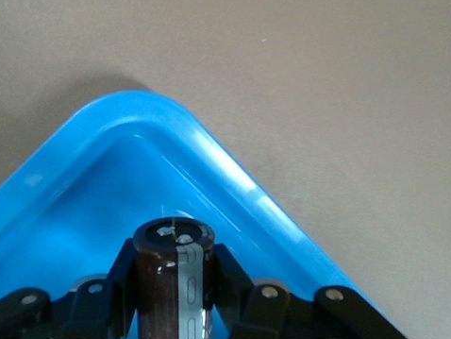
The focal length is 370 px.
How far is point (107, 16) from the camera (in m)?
0.175
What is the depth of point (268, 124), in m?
0.205
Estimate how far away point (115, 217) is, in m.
0.189
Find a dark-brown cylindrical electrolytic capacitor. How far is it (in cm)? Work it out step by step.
Location: (175, 251)
Edge pixels: (139, 287), (212, 287)
Size in the image = 212 - 139 = 73 px
Actual size ~ 2.8 cm
Distance from the camera = focal length * actual size / size in the image = 370 * 2.8 / 73 = 14.2 cm
